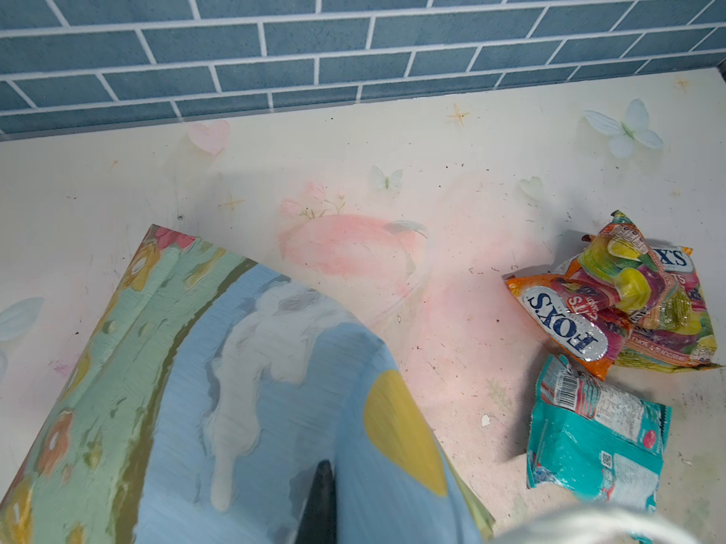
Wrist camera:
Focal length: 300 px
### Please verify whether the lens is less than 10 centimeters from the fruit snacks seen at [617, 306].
no

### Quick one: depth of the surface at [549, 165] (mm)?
460 millimeters

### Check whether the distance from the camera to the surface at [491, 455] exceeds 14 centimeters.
yes

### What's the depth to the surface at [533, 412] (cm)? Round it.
33 centimeters

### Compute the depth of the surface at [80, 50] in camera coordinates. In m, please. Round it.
0.31 meters

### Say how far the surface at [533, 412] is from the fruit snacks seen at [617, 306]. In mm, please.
135 millimeters

